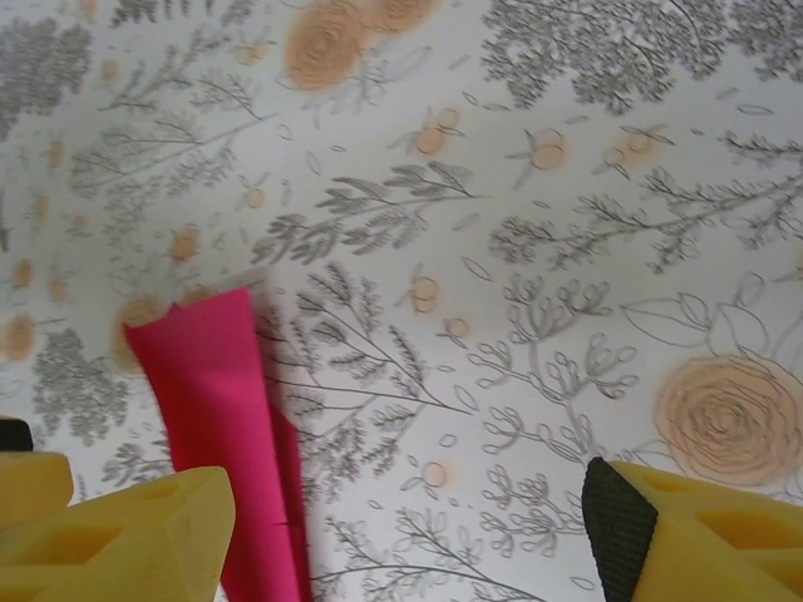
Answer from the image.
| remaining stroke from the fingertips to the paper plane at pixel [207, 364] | 12 cm |
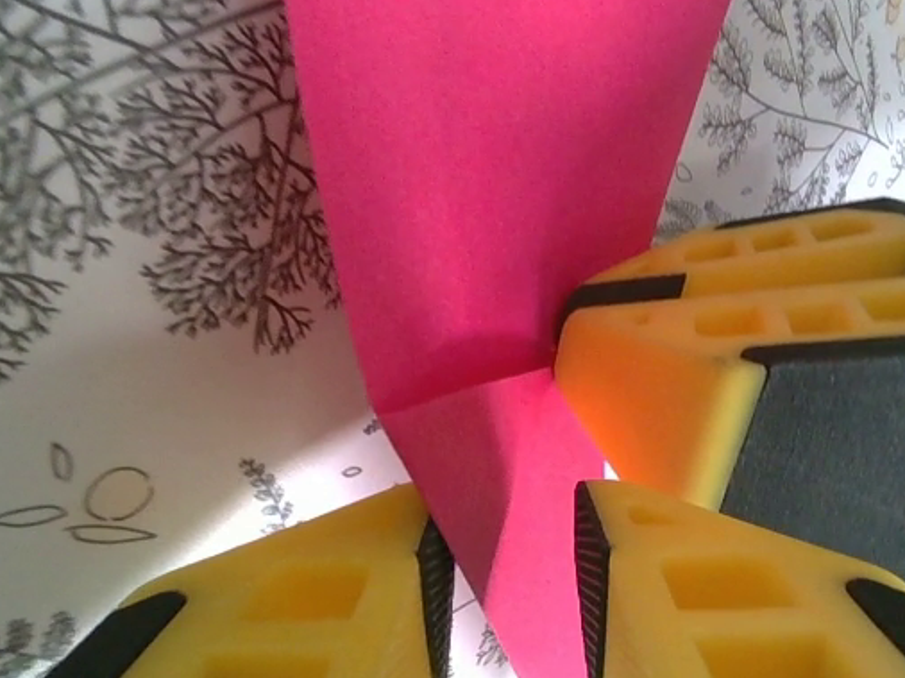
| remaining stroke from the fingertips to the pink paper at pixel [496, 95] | 4 cm |
